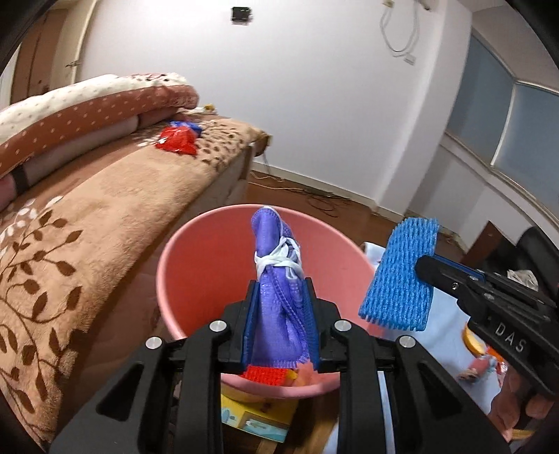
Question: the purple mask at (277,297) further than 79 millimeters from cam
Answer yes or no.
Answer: yes

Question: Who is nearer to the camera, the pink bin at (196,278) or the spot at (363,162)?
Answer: The pink bin at (196,278) is closer to the camera.

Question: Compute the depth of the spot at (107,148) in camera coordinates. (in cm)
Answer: 31.3 centimeters.

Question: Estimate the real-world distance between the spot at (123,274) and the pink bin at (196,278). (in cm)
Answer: ~8.5 centimeters

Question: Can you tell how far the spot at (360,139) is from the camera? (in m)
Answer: Looks like 1.469 meters.

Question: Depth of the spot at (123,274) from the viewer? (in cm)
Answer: Its depth is about 18.1 centimeters.

